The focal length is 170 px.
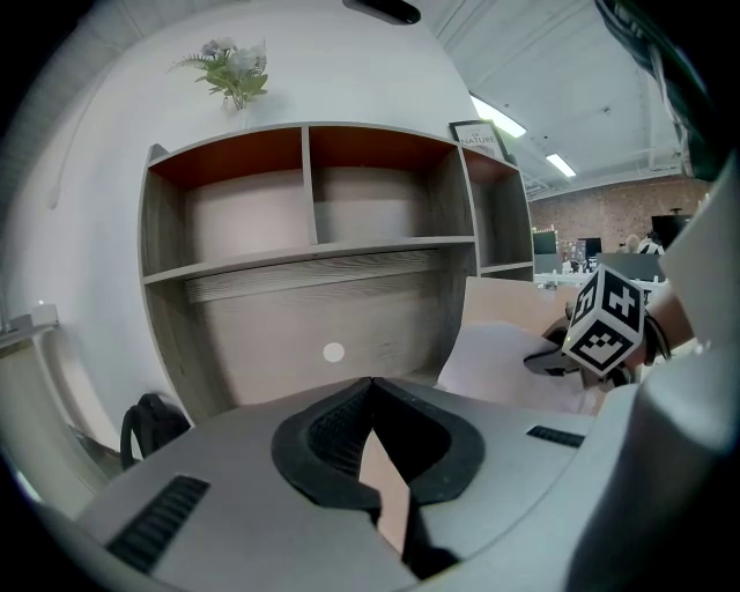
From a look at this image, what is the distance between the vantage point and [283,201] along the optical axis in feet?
1.112

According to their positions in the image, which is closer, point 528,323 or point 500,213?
point 528,323

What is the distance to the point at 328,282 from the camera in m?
0.368

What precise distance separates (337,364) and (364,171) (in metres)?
0.477

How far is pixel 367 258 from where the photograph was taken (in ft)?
1.238

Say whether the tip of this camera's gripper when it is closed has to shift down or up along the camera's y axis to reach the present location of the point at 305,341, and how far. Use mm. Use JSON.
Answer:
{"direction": "down", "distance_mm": 54}

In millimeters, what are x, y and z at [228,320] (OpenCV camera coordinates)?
(-312, 58, 326)

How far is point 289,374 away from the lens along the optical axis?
1.237 feet

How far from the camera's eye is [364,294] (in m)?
0.401

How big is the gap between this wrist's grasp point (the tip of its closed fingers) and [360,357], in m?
0.328

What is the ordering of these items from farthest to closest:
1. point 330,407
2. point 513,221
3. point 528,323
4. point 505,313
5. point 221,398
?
1. point 513,221
2. point 221,398
3. point 505,313
4. point 528,323
5. point 330,407

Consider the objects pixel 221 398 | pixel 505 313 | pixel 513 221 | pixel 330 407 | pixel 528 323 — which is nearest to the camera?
pixel 330 407

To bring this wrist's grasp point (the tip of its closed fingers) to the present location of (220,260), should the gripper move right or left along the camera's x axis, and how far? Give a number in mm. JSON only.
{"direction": "left", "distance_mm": 222}

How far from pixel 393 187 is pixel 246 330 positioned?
0.486m

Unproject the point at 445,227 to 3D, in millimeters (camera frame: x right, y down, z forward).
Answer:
(188, -167, 398)

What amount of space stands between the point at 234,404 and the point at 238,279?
32.4 cm

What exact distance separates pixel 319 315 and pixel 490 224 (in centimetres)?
60.4

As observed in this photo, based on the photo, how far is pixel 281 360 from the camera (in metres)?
0.369

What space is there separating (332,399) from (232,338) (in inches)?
15.27

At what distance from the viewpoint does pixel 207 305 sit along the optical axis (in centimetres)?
30.8

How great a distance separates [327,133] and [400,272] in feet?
1.058

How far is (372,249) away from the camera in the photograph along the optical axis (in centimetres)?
29.0

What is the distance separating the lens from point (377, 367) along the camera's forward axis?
1.427 feet

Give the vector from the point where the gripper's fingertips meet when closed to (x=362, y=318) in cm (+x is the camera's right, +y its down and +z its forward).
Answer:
(-2.4, 0.3, 29.8)

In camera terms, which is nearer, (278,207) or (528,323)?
(528,323)

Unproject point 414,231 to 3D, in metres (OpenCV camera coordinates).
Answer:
(0.115, -0.161, 0.426)

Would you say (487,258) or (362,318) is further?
(487,258)
